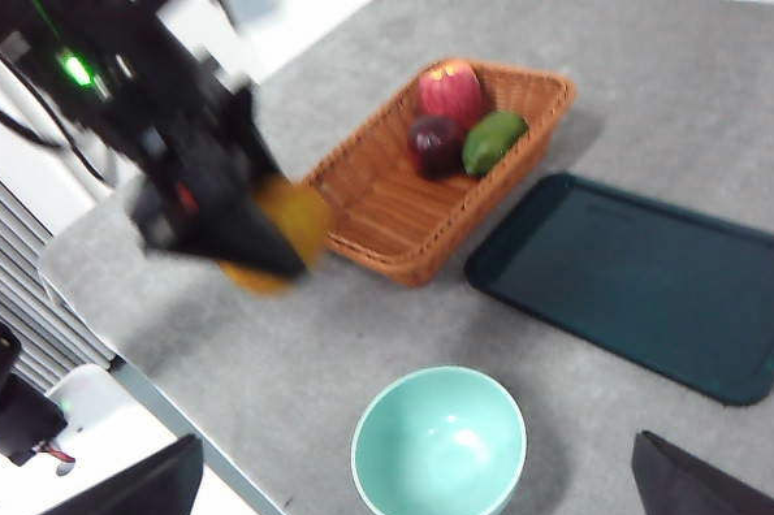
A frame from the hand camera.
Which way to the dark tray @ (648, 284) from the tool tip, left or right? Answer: right
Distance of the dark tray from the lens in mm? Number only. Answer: 491
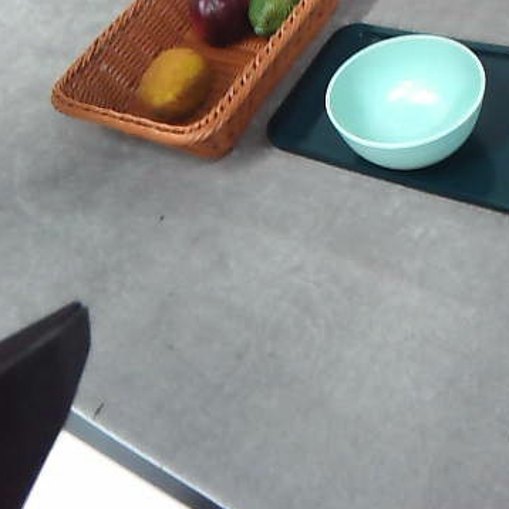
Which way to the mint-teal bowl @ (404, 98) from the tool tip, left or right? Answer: right
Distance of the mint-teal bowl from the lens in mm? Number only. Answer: 534
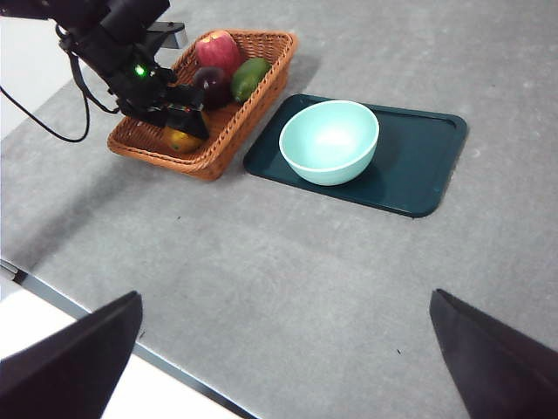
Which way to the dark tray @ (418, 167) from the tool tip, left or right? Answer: right
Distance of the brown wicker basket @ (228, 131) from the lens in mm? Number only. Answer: 516
